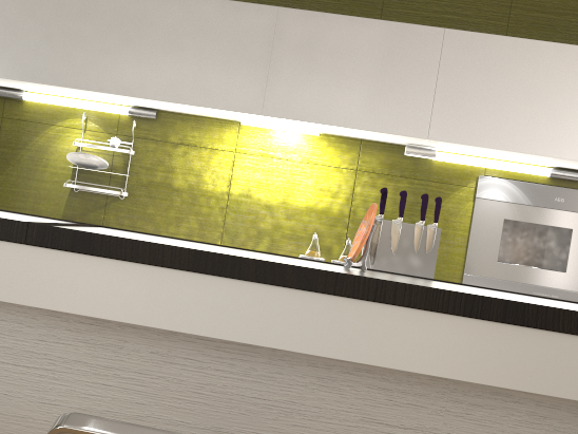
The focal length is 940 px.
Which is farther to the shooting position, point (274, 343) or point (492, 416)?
point (492, 416)

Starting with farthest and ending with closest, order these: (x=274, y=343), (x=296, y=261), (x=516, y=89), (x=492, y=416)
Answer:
1. (x=516, y=89)
2. (x=296, y=261)
3. (x=492, y=416)
4. (x=274, y=343)

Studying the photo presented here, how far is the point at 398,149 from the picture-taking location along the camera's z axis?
396 centimetres

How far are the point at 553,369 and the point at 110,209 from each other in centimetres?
235

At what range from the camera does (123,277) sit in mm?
2166

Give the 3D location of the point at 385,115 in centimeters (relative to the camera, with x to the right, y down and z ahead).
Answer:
(37, -39, 363)

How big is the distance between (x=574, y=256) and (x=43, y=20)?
2.35 meters

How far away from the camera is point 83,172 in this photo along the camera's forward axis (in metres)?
4.01

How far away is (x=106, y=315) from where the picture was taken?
7.11 ft

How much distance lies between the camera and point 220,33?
12.0ft

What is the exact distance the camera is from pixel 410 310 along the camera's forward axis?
84.2 inches

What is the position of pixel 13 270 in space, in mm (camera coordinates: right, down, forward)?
(-653, 128, 2178)

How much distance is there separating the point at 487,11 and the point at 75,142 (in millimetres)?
1814

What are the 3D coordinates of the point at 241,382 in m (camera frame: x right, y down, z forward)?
(-0.12, 0.42, 2.36)

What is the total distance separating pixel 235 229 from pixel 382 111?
82cm

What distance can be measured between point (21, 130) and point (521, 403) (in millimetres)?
2568

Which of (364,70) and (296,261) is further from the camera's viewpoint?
(364,70)

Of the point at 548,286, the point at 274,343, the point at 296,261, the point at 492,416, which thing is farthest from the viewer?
the point at 548,286

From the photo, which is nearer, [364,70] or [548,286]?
[364,70]

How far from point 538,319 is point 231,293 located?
69 centimetres

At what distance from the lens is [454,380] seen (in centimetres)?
233

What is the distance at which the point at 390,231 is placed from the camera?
380 centimetres

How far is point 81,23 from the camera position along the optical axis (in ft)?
12.1
